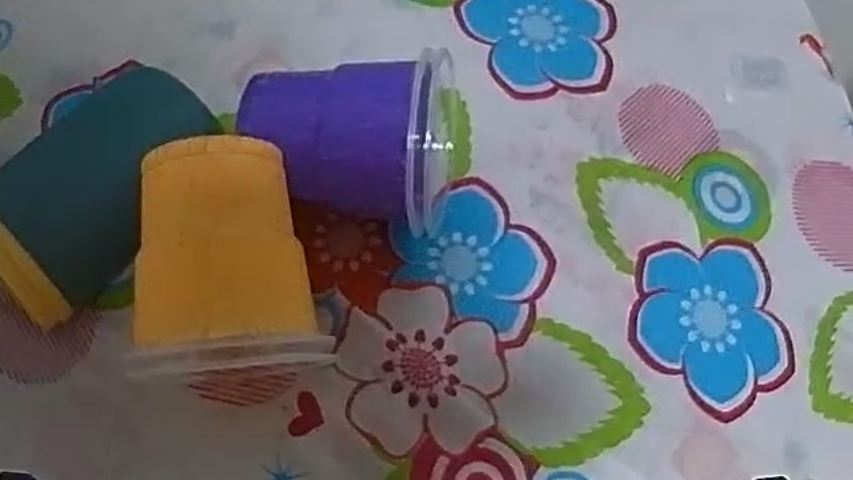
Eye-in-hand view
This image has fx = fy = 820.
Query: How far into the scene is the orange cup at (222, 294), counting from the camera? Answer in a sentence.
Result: Judging by eye, the orange cup at (222, 294) is 10.3 inches from the camera.
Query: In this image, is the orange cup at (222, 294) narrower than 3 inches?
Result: Yes
